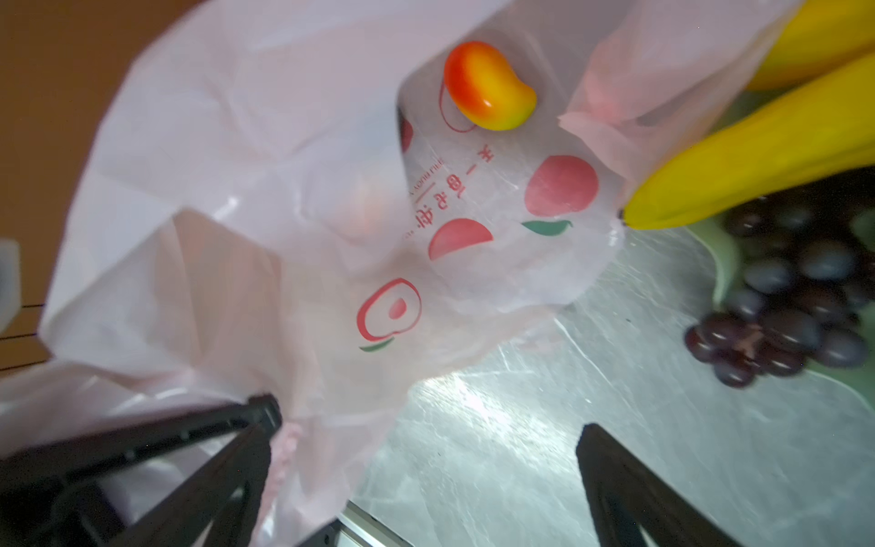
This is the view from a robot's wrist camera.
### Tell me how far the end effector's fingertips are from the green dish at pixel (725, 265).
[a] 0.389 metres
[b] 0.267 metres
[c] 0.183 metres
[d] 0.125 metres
c

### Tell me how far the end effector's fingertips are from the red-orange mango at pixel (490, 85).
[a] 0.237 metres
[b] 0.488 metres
a

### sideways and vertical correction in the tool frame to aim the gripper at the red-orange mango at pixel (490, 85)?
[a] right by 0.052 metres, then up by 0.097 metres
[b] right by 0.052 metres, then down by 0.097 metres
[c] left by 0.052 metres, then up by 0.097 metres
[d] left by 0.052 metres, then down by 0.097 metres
a

